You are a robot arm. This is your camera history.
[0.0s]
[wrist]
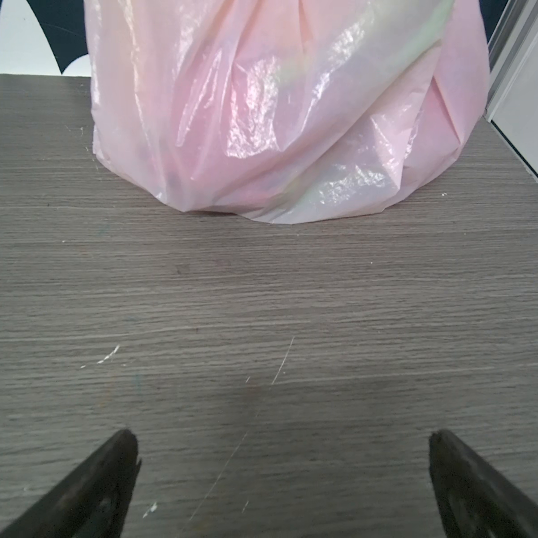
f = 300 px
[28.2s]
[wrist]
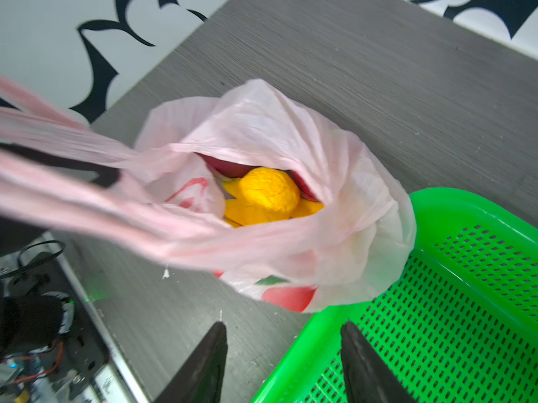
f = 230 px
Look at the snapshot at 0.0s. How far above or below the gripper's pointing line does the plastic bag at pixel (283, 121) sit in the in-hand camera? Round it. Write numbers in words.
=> up by eight centimetres
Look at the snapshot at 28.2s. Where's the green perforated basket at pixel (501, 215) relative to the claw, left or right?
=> right
